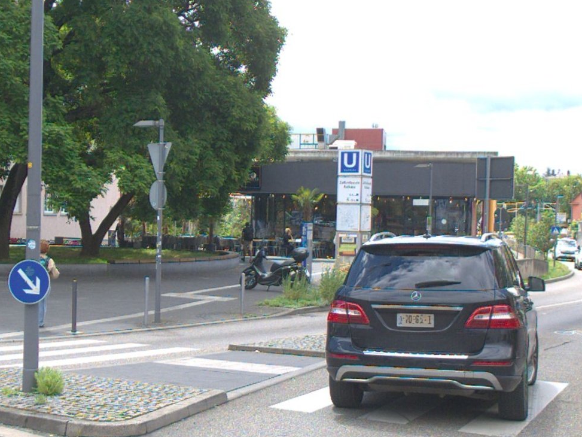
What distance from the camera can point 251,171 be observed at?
1508 inches

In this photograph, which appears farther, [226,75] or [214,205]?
[214,205]

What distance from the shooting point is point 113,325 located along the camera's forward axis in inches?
749

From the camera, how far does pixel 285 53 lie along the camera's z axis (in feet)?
109

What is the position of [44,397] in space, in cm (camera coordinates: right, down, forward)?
(-227, 157, 869)

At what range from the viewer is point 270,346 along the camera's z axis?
1525cm

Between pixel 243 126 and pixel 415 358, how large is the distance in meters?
22.6

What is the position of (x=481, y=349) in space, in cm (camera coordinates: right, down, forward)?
(169, 111, 877)

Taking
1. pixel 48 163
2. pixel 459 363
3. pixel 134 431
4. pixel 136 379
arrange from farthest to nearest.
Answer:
pixel 48 163, pixel 136 379, pixel 459 363, pixel 134 431

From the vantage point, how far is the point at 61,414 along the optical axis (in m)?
8.40

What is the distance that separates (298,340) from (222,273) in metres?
19.3

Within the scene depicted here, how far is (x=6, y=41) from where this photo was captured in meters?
24.0

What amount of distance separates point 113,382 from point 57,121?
17642 mm

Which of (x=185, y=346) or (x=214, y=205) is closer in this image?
(x=185, y=346)

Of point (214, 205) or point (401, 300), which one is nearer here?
point (401, 300)

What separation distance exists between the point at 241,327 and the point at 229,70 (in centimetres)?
1549

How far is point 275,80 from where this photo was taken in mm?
34806

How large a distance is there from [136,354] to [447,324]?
6.96 metres

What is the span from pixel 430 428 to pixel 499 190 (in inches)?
1407

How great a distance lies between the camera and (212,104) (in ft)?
99.8

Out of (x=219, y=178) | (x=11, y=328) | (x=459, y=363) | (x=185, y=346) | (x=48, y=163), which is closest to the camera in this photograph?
(x=459, y=363)

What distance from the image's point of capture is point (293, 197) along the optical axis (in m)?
45.9

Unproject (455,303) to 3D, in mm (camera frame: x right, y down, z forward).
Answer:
(1459, 727, 8791)
